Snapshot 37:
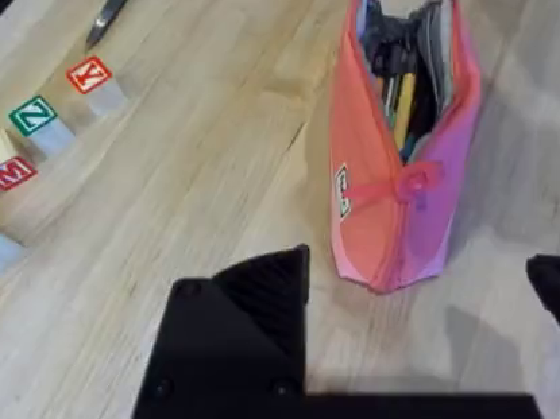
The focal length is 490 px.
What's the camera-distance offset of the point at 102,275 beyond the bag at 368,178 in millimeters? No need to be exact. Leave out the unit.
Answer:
72
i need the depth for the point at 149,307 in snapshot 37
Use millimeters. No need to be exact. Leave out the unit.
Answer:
360
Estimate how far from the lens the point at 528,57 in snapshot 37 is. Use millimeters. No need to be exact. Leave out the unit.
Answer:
423
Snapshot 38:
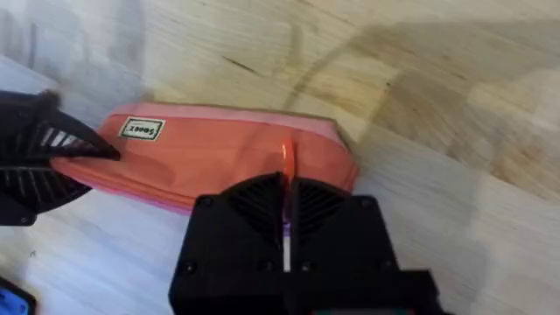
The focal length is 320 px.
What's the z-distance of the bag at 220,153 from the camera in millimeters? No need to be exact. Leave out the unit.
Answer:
229
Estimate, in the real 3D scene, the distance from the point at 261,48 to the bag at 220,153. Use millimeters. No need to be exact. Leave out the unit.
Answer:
99
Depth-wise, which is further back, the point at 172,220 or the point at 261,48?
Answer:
point at 172,220
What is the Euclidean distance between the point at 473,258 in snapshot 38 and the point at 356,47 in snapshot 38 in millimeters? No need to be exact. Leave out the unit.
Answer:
199
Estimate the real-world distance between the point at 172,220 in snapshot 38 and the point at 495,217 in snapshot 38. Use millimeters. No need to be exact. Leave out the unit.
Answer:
294
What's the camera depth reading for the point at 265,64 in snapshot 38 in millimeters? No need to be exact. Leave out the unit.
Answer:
269
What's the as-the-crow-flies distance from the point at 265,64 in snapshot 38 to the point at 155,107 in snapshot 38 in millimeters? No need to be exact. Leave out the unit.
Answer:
103
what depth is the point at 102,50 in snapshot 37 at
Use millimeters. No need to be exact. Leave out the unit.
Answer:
463
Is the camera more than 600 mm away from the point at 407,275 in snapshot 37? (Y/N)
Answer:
N
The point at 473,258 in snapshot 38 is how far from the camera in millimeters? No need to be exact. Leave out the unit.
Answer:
266
